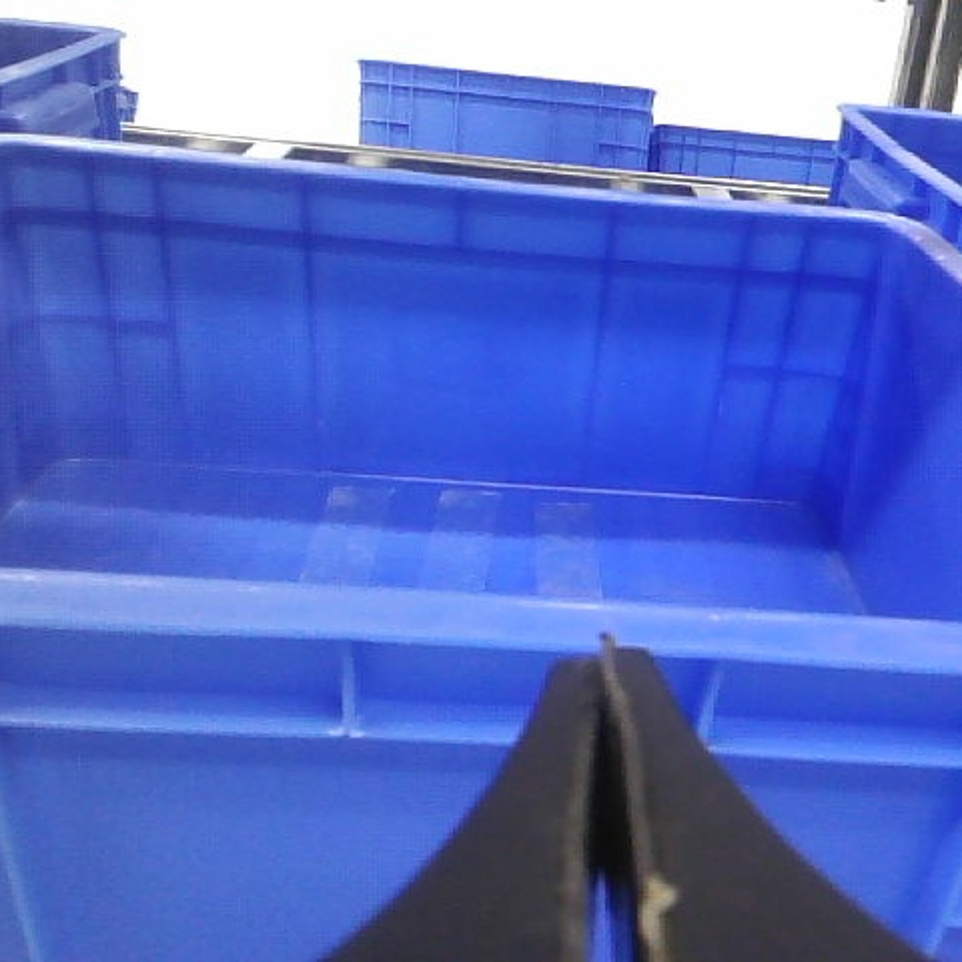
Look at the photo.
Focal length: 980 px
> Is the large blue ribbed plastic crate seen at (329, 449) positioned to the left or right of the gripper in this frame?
left
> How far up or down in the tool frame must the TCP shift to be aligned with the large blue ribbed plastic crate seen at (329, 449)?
down by 10.3 cm
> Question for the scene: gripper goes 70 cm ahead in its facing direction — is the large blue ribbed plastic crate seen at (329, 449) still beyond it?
no
